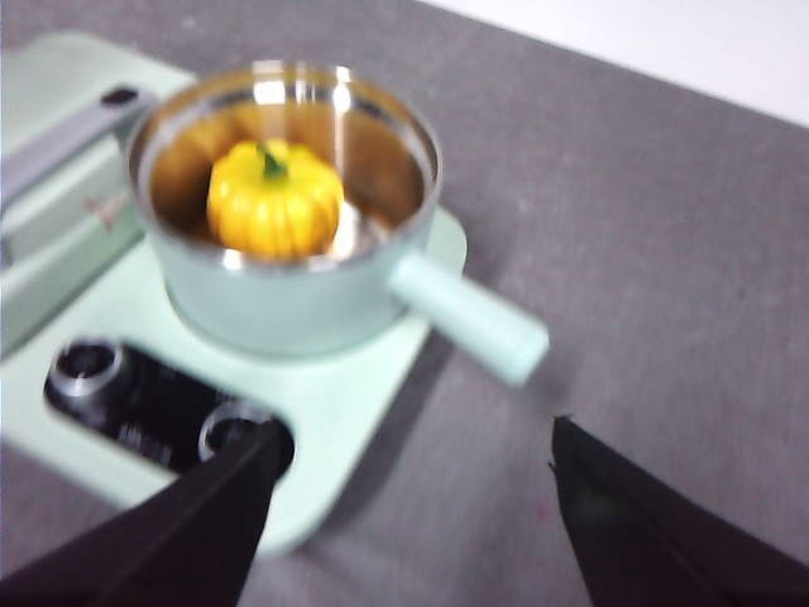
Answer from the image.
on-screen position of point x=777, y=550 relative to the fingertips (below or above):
below
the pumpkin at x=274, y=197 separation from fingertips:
23.3 cm
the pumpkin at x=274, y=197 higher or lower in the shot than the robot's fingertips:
higher
